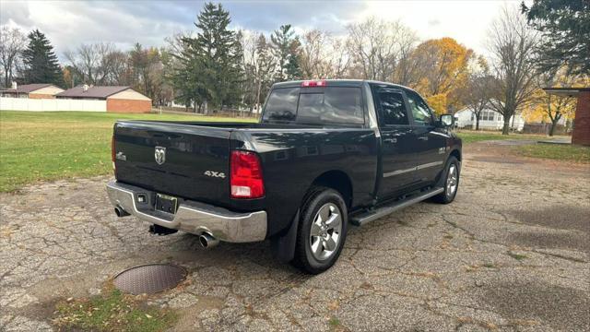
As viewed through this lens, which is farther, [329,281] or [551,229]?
[551,229]

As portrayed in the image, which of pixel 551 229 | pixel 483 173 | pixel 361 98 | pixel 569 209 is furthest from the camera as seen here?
pixel 483 173

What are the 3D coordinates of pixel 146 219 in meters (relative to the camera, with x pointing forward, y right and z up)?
(3.55, -1.37, -0.49)

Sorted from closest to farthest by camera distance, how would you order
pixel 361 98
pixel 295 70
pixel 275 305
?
1. pixel 275 305
2. pixel 361 98
3. pixel 295 70

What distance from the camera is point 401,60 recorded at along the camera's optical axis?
4219 centimetres

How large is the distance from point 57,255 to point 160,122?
1.87 m

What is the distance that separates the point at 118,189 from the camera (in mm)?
3826

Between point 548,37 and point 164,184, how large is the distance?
853 inches

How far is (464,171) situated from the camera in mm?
10938

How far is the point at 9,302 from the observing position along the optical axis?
3.10 metres

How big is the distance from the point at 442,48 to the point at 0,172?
47929 mm

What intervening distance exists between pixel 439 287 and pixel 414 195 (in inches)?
85.1

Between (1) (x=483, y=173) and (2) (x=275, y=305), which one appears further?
(1) (x=483, y=173)

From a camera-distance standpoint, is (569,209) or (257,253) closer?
(257,253)

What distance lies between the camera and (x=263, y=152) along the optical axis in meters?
2.99

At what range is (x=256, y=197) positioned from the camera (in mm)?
3018

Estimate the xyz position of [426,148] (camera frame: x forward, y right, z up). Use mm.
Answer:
(5516, 1884, 258)

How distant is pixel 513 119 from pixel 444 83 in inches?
848

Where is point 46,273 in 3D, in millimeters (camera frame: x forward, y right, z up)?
(3621, -2339, -1011)

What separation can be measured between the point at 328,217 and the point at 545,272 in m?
2.31

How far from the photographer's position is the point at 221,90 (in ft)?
192

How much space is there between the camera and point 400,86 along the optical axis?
5.27m

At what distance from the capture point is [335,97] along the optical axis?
15.4 ft
